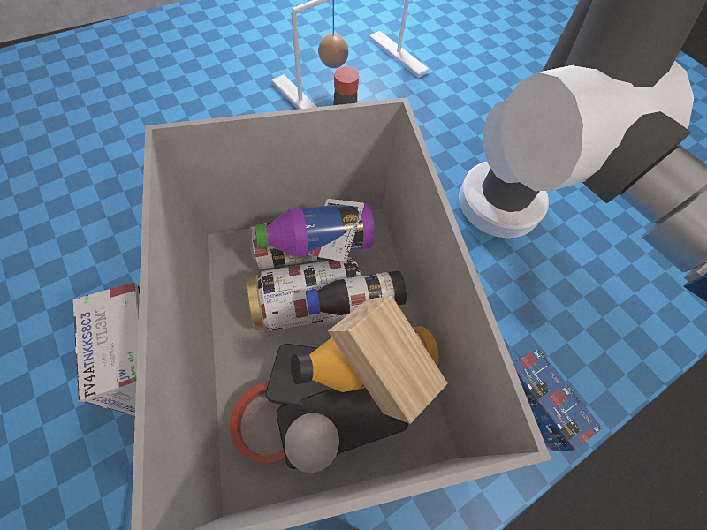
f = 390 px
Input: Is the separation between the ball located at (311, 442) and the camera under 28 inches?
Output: Yes.
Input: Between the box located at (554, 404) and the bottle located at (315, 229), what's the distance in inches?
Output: 14.3
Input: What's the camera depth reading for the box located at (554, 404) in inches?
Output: 18.8
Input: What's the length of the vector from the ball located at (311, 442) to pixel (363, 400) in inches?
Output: 3.5
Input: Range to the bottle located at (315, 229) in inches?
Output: 19.1
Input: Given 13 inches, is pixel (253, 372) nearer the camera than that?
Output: No.
